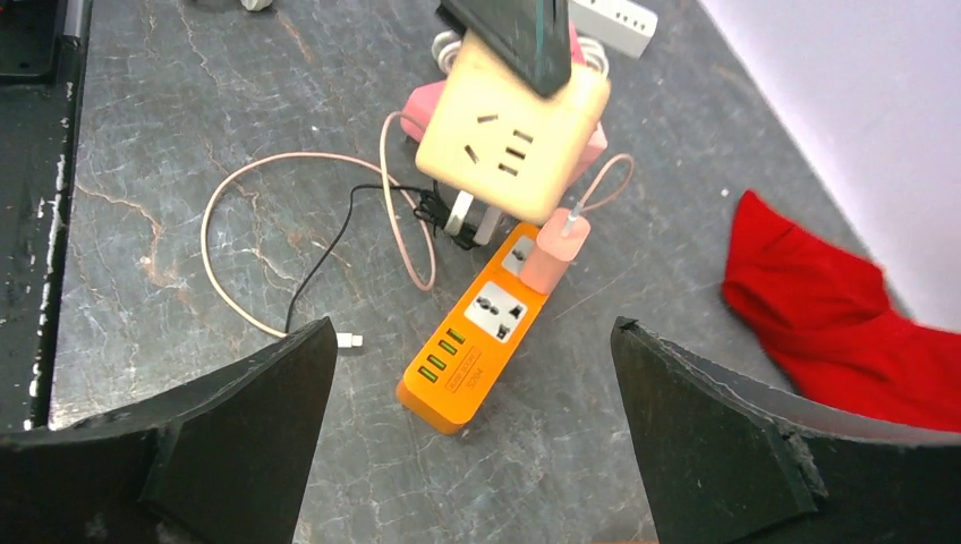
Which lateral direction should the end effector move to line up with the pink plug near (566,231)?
Right
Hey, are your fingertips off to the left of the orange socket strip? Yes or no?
No
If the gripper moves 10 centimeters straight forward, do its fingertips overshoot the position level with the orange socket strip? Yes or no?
Yes
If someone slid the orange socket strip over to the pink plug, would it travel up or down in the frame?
Up
